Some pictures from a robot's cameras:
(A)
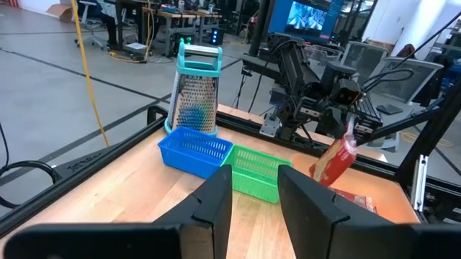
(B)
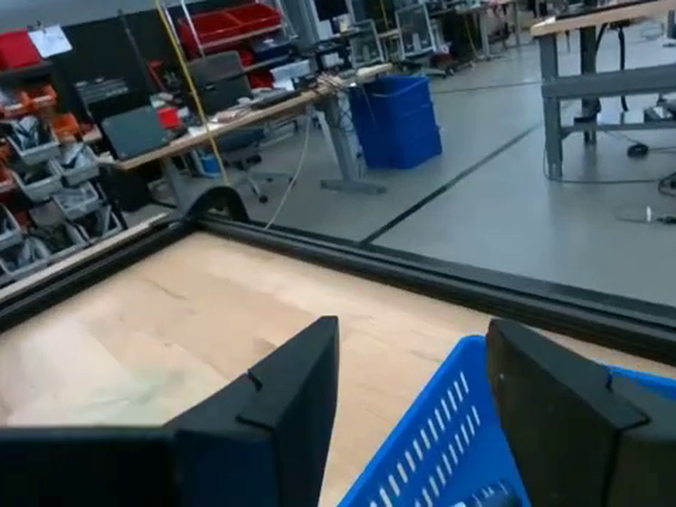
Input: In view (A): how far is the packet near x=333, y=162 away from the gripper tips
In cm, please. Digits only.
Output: 35.3
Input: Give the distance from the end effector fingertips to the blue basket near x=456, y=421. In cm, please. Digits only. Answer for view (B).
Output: 15.7
